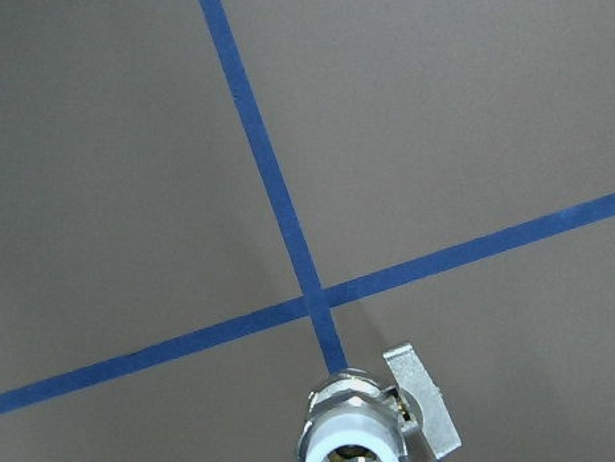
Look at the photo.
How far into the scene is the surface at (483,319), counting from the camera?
28.9 cm.
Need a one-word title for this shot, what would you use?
Crossing
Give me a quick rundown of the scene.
A plain grey surface is marked with two blue lines that cross each other. A shiny round part with a pale rim and a flat piece on its side sits at the bottom, partly cut off by the frame. The rest of the surface is clear.
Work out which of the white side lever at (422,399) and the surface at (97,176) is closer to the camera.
The white side lever at (422,399).
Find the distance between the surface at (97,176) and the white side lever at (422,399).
18.9 cm.
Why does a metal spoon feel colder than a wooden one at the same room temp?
Metal conducts heat away from your hand faster than wood does.
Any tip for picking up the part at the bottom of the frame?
Grip the round body, avoid the side piece.
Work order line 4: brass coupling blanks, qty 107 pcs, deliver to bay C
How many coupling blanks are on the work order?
The work order lists 107 pcs of coupling blanks.
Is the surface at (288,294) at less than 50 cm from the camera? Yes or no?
Yes.
